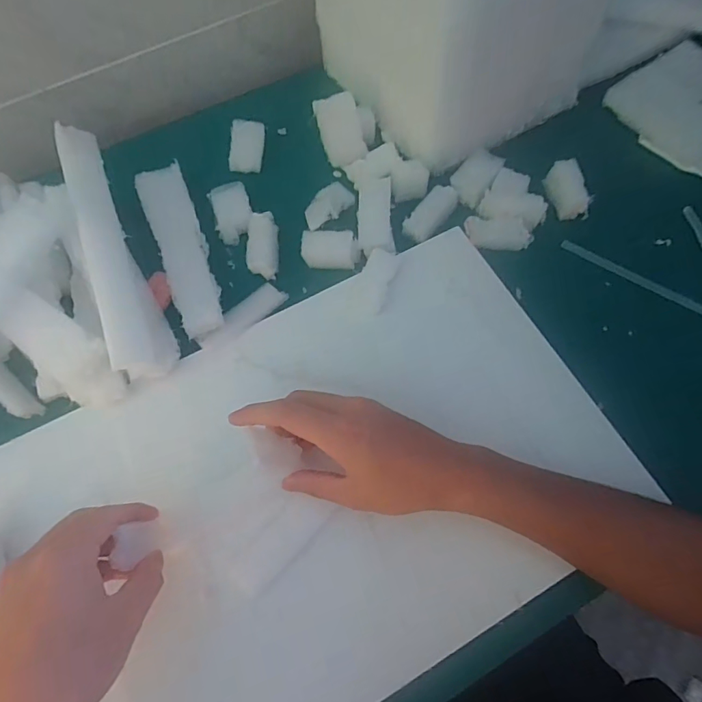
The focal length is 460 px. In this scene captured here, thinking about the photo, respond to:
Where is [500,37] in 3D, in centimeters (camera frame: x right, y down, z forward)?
(12.6, -26.1, 39.2)

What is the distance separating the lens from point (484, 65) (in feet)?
1.330

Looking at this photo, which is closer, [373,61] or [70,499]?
[70,499]

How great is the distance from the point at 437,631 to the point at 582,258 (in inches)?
13.87

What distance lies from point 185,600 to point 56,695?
114 mm

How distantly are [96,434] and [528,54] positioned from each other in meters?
0.500

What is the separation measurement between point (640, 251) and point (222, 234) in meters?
0.439

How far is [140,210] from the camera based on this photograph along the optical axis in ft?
1.470

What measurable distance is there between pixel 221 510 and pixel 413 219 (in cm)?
31.0

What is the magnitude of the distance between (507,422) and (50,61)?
0.551 m

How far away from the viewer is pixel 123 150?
1.550 ft

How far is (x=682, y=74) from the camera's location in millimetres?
497

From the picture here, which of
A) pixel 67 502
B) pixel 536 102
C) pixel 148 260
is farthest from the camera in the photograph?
pixel 536 102

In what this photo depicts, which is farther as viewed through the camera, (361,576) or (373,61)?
(373,61)

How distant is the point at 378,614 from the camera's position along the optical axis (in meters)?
0.331

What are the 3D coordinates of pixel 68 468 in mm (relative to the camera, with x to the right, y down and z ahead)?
(-225, 95, 375)

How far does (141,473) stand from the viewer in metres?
0.372

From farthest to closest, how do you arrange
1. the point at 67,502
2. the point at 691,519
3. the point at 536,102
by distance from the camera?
the point at 536,102 → the point at 67,502 → the point at 691,519

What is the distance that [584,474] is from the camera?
351mm

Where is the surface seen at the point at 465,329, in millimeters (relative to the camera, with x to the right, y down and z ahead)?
(102, -18, 408)

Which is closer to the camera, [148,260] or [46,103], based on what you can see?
[148,260]

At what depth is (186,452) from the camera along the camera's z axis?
375 mm

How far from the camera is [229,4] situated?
1.674ft
